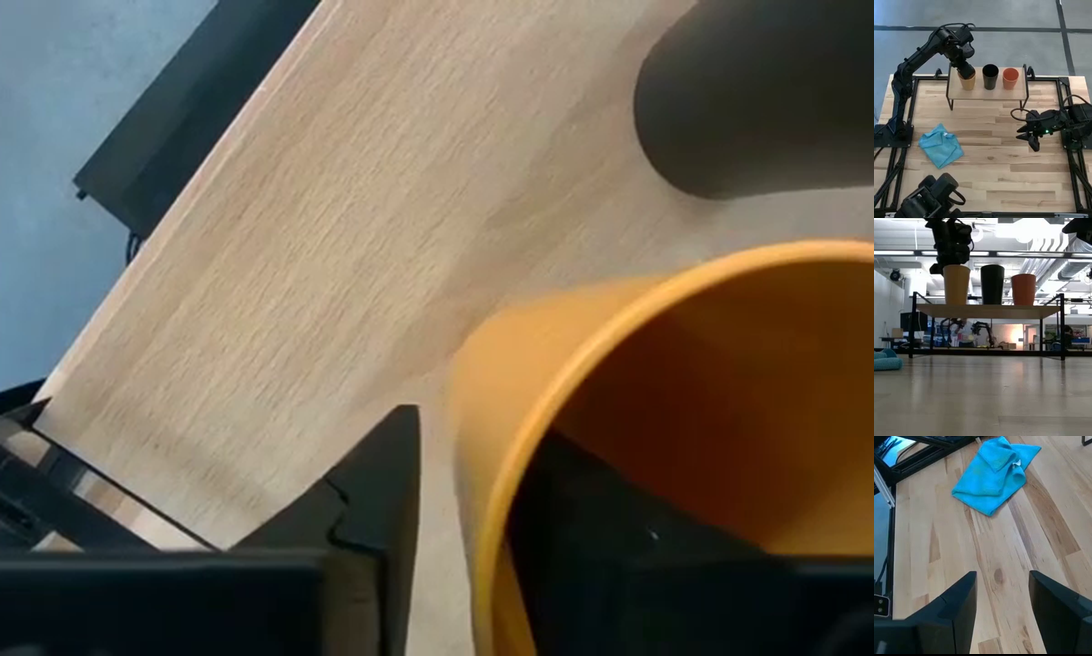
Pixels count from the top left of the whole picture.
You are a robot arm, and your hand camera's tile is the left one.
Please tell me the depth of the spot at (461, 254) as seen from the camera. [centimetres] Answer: 18.7
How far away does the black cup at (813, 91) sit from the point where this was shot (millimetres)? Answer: 120
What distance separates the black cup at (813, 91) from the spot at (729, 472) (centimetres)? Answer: 7.9
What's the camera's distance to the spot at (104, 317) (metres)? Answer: 0.177
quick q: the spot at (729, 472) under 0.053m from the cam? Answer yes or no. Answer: no
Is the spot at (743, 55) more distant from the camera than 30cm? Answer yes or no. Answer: no
